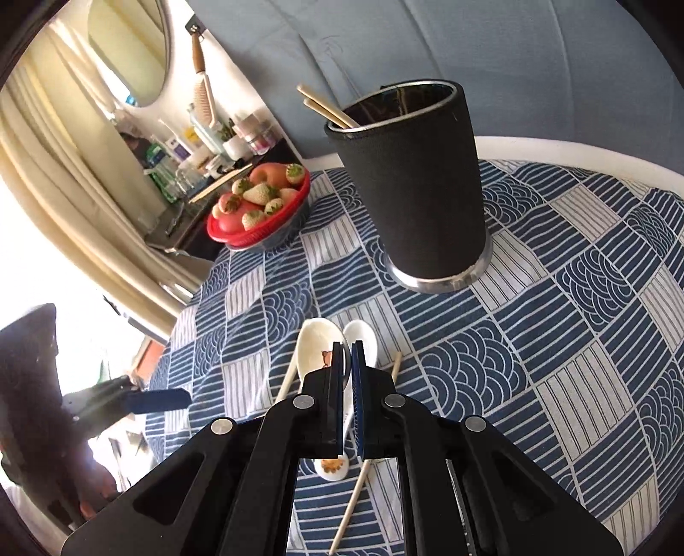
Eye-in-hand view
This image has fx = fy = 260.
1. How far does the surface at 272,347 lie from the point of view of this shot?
The camera is 0.286 meters from the surface at 272,347.
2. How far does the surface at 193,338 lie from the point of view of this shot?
The camera is 0.366 meters from the surface at 193,338.
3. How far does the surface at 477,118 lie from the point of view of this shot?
The camera is 0.309 meters from the surface at 477,118.
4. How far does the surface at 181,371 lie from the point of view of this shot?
The camera is 0.337 meters from the surface at 181,371.
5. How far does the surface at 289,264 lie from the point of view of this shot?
The camera is 0.348 meters from the surface at 289,264.
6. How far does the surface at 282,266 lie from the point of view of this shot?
The camera is 0.348 meters from the surface at 282,266.
